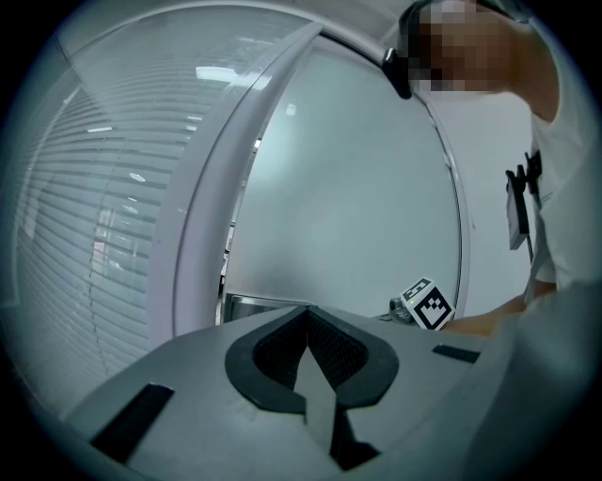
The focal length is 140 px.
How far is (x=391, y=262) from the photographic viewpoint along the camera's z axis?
294 millimetres

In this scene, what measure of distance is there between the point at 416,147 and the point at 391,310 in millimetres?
566

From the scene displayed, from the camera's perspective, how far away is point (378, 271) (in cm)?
27.9

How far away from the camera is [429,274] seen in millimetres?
351

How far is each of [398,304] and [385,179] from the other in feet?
0.928

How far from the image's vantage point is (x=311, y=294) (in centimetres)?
23.0

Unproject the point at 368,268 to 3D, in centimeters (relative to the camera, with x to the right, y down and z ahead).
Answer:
(13.4, 6.1, 27.1)

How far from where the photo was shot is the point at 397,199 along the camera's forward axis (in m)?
0.316

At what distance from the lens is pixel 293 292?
8.71 inches

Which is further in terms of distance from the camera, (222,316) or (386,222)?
(386,222)

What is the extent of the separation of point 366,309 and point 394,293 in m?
0.092

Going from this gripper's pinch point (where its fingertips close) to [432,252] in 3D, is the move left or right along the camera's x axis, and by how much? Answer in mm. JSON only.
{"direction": "right", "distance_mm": 412}

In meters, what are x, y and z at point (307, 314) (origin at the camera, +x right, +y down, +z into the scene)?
(0.003, 0.057, 0.099)

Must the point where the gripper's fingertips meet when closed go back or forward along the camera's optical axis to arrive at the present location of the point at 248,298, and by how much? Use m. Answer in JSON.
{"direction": "forward", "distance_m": 0.088}

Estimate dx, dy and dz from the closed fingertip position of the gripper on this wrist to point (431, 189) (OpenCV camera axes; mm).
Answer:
(461, -234, 287)

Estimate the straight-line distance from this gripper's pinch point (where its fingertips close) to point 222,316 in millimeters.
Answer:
158

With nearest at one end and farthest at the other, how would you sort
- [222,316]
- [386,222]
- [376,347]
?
1. [376,347]
2. [222,316]
3. [386,222]

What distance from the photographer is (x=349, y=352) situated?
6.3 centimetres

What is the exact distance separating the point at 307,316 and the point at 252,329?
0.042 metres

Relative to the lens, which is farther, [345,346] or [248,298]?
[248,298]

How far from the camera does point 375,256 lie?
0.279 meters

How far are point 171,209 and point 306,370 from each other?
327 millimetres

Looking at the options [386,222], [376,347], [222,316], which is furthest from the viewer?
[386,222]

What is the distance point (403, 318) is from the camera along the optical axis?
187 mm

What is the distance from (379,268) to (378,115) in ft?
1.534

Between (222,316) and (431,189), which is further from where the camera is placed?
(431,189)

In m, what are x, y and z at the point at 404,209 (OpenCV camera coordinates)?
(0.269, -0.075, 0.323)
